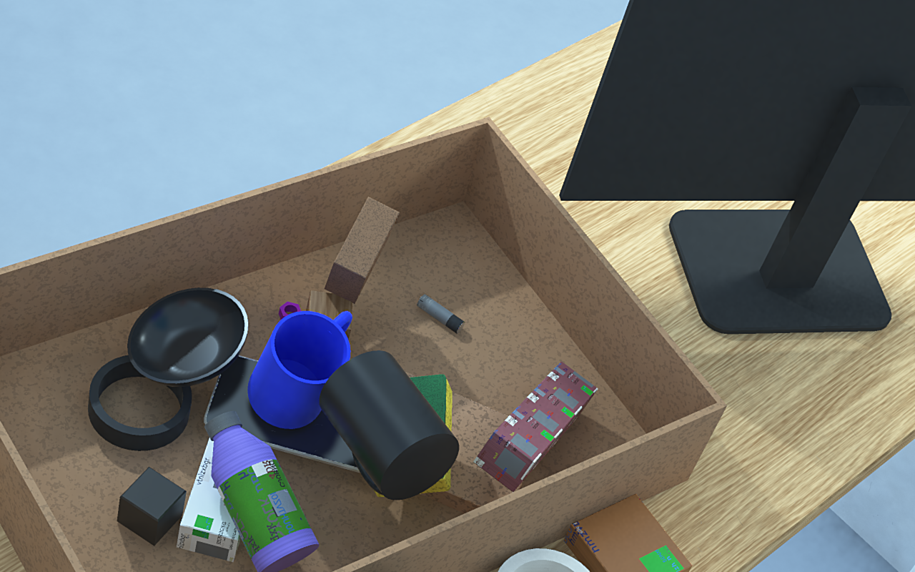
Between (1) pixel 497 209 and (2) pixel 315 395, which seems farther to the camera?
(1) pixel 497 209

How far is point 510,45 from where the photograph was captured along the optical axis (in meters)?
3.148

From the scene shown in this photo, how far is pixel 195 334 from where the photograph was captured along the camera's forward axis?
5.508 feet

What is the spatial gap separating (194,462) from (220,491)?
0.097 m

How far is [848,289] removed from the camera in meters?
1.939

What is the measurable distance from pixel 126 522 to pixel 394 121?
4.883 feet

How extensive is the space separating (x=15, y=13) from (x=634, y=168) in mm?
1512

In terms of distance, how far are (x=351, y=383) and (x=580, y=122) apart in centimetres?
62.9

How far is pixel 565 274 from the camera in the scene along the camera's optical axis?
1.794 metres

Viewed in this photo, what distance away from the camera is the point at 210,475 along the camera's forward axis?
158.0 cm

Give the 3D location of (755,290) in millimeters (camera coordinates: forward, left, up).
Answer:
(1910, -316, -5)

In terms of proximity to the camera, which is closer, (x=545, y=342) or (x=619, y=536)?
(x=619, y=536)

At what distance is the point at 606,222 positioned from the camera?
6.378 feet

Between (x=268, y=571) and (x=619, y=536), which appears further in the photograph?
(x=619, y=536)

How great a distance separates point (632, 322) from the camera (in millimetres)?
1723

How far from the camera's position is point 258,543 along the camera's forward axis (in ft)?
4.968

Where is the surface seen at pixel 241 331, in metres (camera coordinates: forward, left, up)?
(1.654, 0.197, -0.042)

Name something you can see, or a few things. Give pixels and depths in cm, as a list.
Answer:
- mug (304, 357): 165.3 cm
